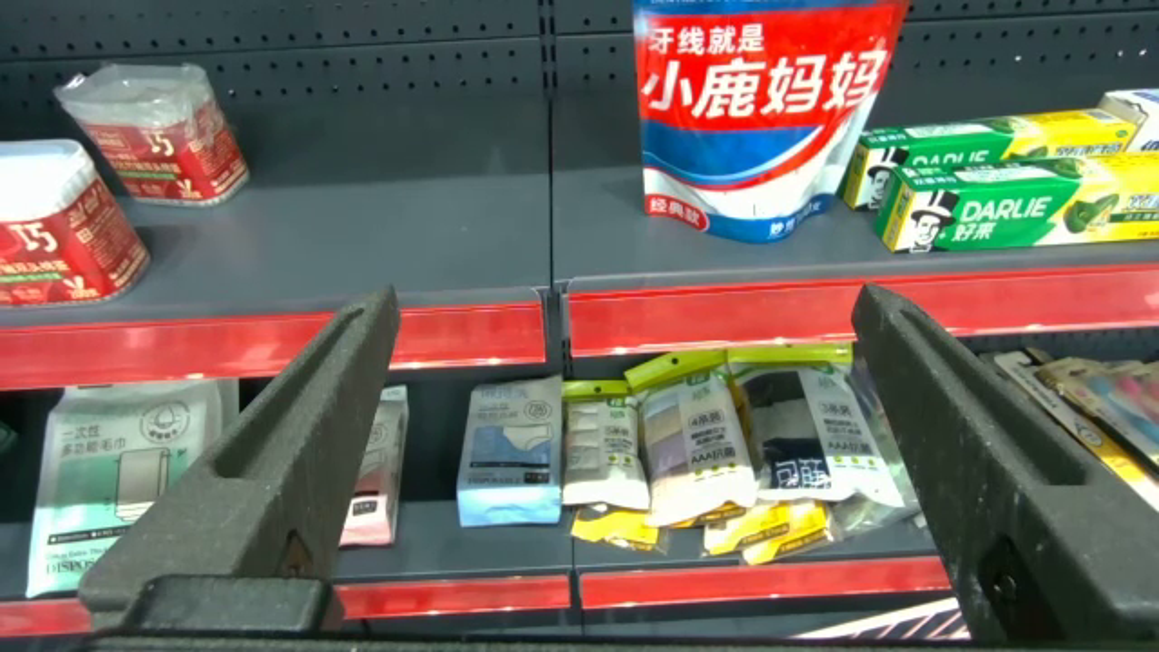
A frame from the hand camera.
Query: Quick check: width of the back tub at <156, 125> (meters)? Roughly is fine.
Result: 0.09 m
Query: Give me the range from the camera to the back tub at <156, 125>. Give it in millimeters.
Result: 409 mm
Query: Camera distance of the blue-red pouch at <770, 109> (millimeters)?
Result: 340 mm
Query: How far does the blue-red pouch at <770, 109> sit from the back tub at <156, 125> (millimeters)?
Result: 397 mm
